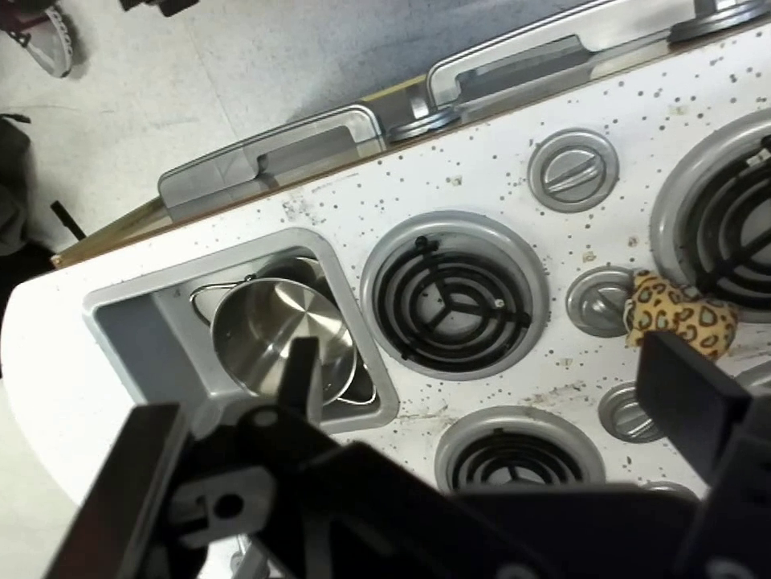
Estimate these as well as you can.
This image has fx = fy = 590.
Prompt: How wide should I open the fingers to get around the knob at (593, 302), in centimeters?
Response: 3.8 centimeters.

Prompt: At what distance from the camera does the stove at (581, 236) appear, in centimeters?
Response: 38.5 centimeters.

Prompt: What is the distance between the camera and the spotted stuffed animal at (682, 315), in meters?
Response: 0.358 meters.

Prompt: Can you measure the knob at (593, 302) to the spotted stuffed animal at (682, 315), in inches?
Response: 2.2 inches.

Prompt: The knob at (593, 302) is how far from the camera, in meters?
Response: 0.395 meters.

